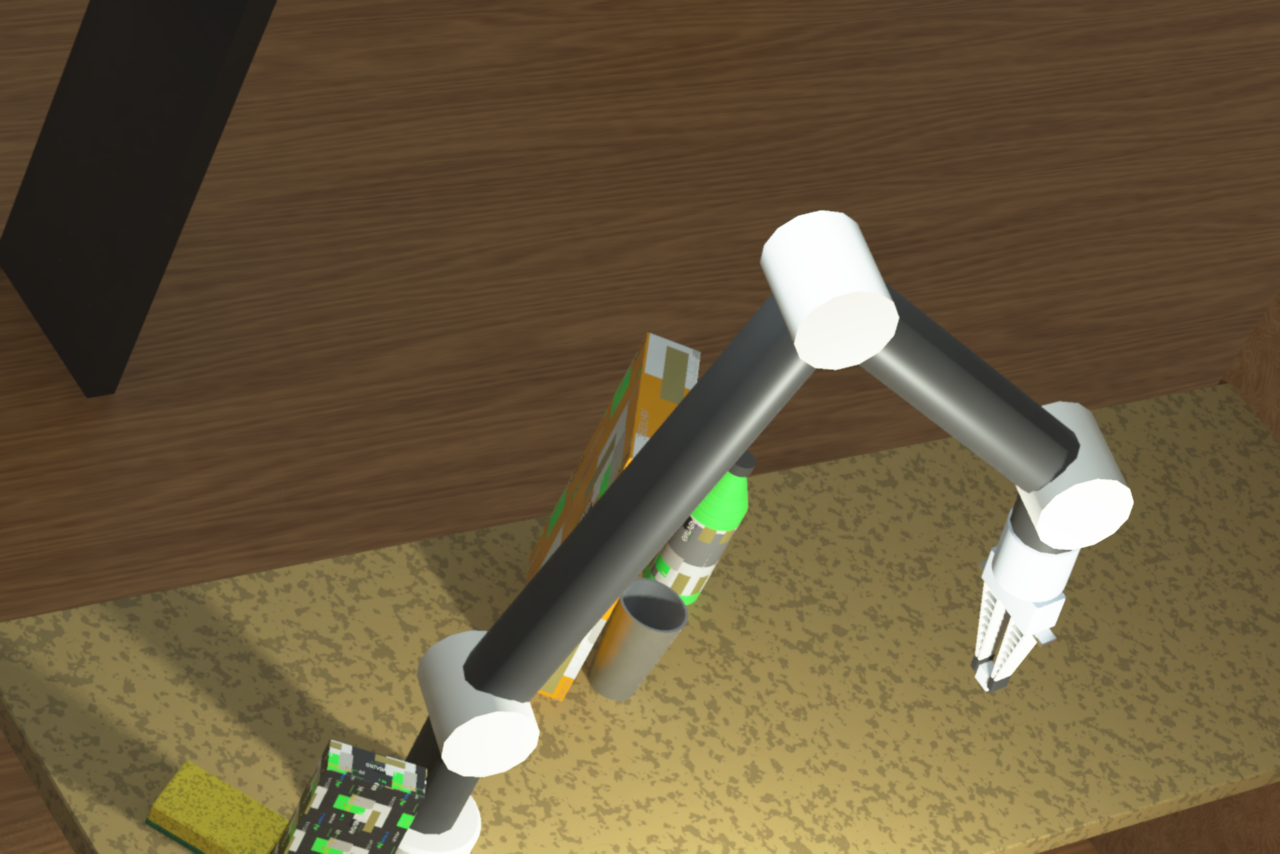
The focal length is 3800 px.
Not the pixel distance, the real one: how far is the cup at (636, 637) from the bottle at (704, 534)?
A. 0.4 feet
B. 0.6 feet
B.
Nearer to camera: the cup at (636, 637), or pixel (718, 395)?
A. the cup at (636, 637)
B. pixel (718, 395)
B.
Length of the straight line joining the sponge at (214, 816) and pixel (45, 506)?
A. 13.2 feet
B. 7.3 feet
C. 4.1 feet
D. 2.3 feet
C.
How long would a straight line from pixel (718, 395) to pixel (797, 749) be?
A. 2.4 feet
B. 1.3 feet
A.
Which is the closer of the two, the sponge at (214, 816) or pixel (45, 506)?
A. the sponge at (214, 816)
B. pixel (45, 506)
A.
